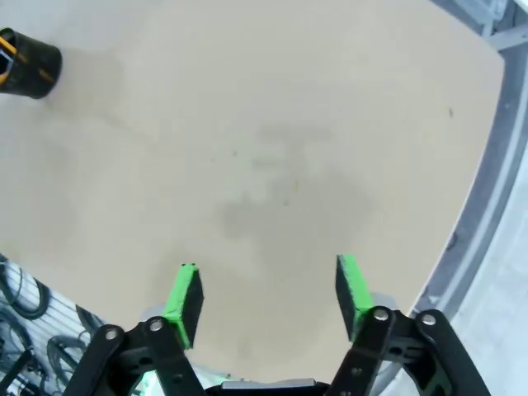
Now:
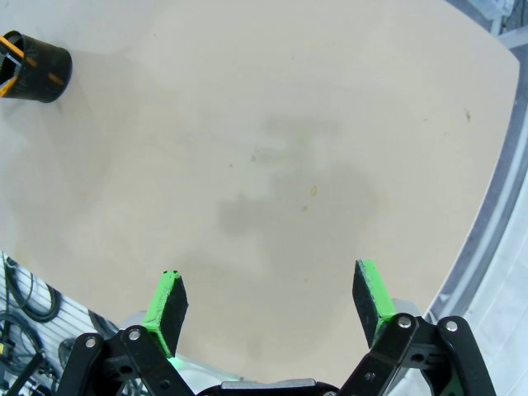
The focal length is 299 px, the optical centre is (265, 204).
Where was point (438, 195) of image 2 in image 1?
[422, 192]
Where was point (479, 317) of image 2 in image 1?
[469, 318]
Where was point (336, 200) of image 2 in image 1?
[318, 197]
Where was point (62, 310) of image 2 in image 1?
[50, 307]
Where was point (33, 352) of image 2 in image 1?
[22, 349]
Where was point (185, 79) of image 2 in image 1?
[171, 77]
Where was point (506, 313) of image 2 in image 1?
[496, 315]
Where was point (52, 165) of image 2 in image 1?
[41, 160]
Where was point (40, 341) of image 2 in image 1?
[29, 338]
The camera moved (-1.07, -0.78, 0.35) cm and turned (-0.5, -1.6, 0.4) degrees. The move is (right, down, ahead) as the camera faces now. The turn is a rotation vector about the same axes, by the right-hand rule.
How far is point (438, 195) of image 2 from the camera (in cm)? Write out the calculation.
Match in image 1: (422, 192)
Lens distortion: too large to triangulate
Depth by eye ≈ 33.5 cm
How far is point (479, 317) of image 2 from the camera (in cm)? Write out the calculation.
Match in image 1: (469, 318)
Lens distortion: too large to triangulate
Depth by eye ≈ 115.6 cm
